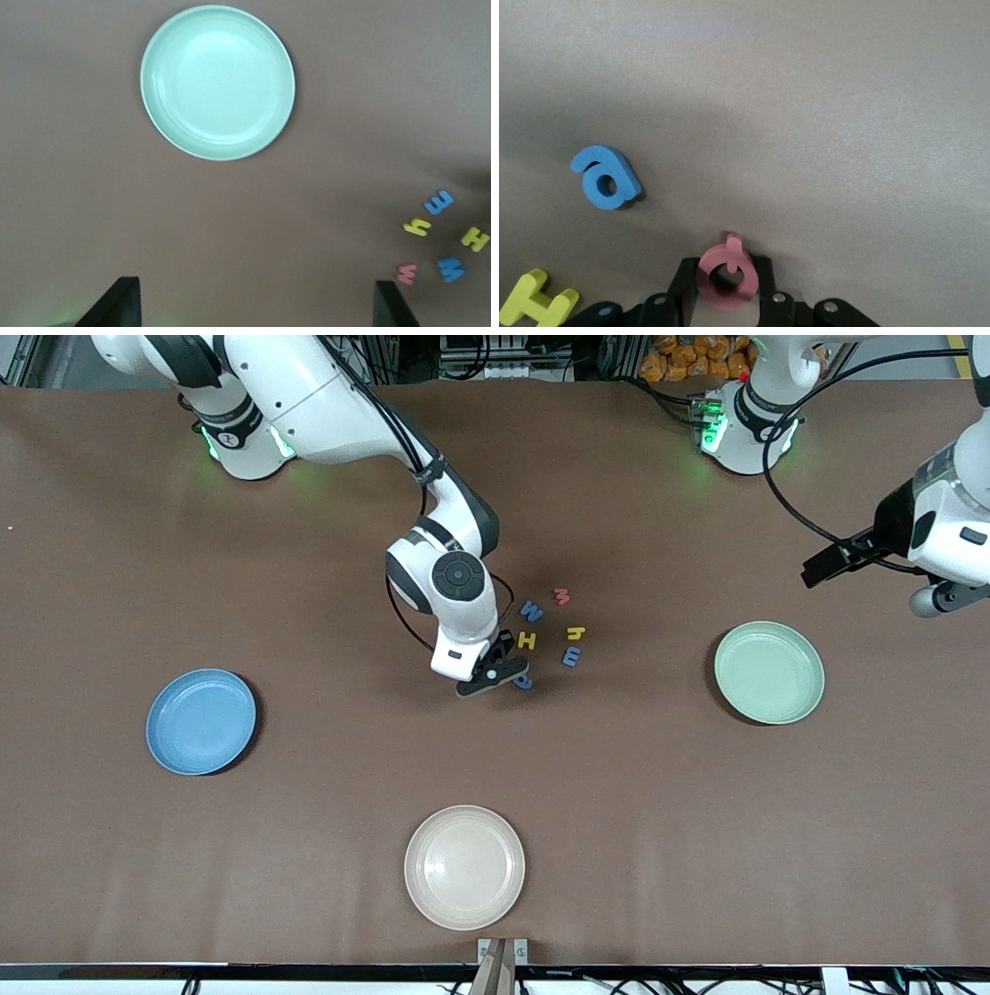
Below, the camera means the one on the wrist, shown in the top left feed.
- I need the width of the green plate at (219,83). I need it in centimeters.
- 20.0 centimeters.
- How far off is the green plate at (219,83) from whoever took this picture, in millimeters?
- 531 millimeters.
